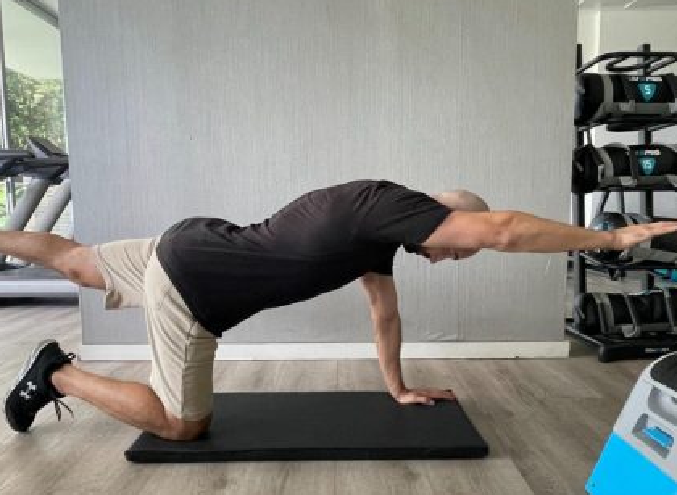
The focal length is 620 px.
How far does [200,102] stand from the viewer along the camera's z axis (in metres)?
3.04

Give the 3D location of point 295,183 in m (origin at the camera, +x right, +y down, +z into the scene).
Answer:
(-0.21, -0.31, 3.06)

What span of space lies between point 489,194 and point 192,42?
5.24ft

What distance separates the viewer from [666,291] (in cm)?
325

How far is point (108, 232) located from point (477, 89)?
1.93 meters

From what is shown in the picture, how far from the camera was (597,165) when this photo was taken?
3.15 meters

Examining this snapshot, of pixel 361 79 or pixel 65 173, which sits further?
pixel 65 173

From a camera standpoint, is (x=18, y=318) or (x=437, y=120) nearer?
(x=437, y=120)

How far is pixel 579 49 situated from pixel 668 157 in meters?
0.75

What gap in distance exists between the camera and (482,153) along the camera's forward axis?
3.07 m

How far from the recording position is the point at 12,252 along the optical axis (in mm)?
2139

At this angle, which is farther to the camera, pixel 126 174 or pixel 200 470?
pixel 126 174

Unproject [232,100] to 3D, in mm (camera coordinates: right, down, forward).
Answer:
(-511, -704, 3044)

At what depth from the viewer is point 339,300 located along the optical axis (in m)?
3.11

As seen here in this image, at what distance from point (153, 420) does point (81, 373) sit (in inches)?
12.0

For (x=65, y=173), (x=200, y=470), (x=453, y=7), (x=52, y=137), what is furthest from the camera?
(x=52, y=137)

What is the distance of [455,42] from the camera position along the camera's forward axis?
3.04m

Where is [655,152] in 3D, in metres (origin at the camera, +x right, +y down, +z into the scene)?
(1.62, -0.48, 3.25)

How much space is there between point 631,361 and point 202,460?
7.20 ft

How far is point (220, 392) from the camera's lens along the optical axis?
2530 mm

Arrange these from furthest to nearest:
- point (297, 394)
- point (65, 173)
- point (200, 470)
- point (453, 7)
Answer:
point (65, 173) → point (453, 7) → point (297, 394) → point (200, 470)

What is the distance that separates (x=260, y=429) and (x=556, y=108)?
2.10 meters

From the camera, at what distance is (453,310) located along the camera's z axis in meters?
3.11
